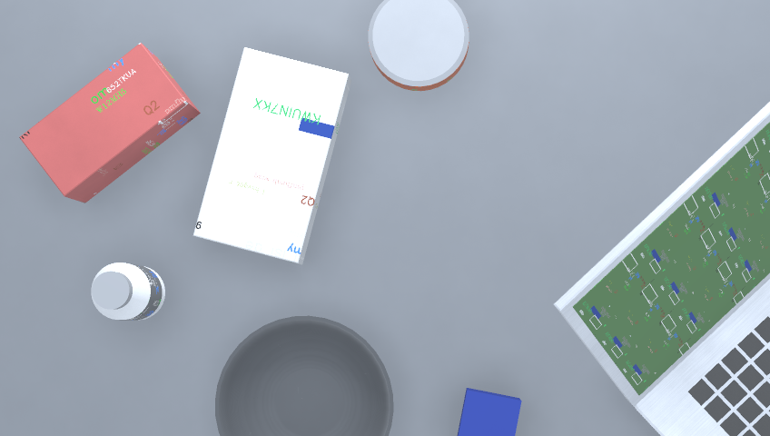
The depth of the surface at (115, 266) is 127 cm.
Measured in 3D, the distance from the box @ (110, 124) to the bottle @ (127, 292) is 14 cm.
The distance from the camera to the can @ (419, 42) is 132 cm.
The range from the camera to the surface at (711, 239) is 121 cm.
